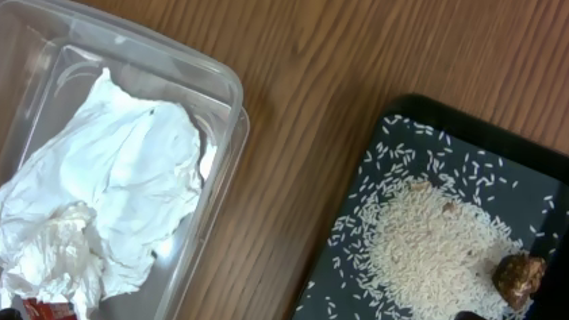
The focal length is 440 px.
1. How far from the camera would you say pixel (511, 222) is? Give it in millimetres.
367 millimeters
2. Estimate the distance from the camera to pixel (279, 151). Give it in millimetres.
368 millimeters
3. Find the distance between pixel (164, 316) and the camera. Give it in millimetres.
361 millimeters
4. Tell me how far into the scene pixel (211, 246) sits, measured from the camera. Give it in millimetres.
366 millimeters
5. How far back from the lens is pixel (106, 185)? Give it in millimetres.
347 millimeters
6. What is the distance between pixel (172, 295) and pixel (106, 185), measured point to point? Give it in millimetres.
108 millimeters
7. Tell me the distance from the camera to pixel (118, 151). Give it in millimetres.
349 millimeters
8. Can you tell if pixel (172, 295) is more than 300 millimeters away from the camera? Yes or no?
yes
